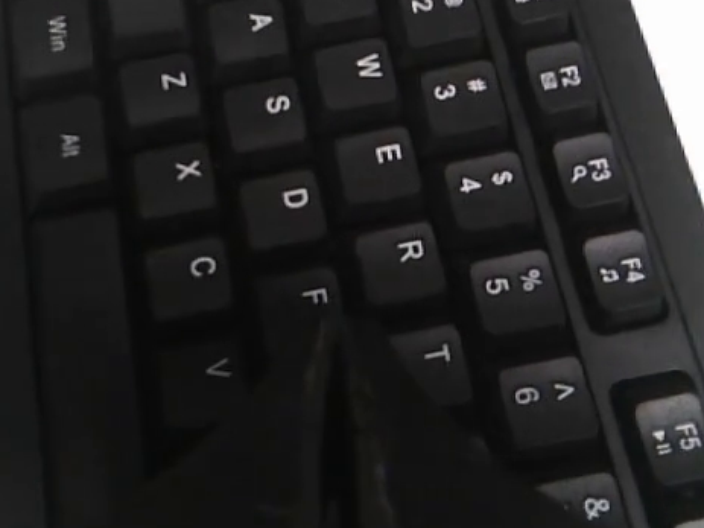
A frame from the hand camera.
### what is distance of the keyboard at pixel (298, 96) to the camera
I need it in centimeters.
14.5

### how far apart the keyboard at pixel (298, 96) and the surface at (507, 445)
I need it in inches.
2.9

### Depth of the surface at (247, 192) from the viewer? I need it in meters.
0.139

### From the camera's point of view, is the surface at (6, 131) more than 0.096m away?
yes

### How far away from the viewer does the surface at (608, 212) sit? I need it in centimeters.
14.0

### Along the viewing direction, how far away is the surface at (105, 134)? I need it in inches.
5.6

